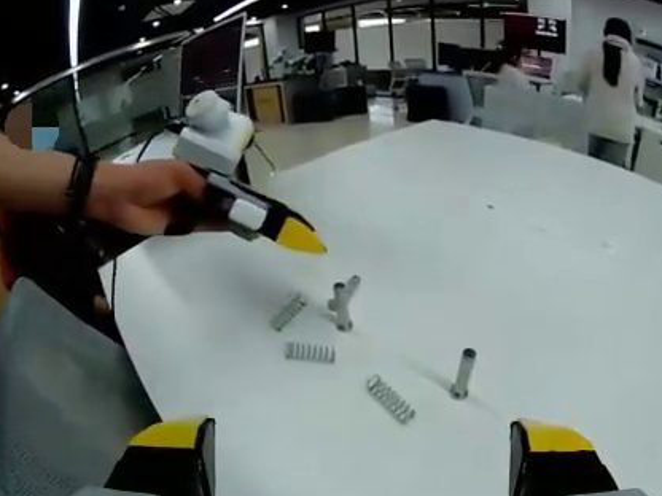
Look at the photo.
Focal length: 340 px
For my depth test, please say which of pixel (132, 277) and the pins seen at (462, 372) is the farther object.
Pixel (132, 277).
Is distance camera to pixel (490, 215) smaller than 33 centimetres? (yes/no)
No.
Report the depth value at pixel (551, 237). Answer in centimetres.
45 centimetres.
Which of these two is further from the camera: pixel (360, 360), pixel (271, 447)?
Pixel (360, 360).
